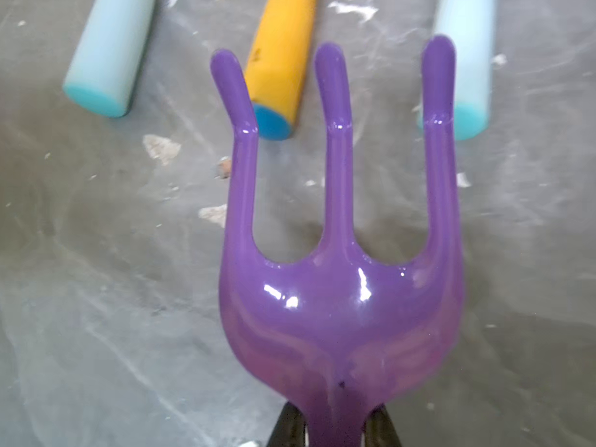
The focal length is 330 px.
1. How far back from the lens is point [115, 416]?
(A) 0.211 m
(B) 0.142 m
(B) 0.142 m
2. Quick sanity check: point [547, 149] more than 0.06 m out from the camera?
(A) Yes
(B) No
(A) Yes
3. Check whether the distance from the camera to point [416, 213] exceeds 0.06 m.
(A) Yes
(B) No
(A) Yes
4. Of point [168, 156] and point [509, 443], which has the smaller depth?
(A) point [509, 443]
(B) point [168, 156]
(A) point [509, 443]
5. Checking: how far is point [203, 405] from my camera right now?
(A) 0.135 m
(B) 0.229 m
(A) 0.135 m
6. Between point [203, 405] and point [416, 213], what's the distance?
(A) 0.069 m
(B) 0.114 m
(B) 0.114 m
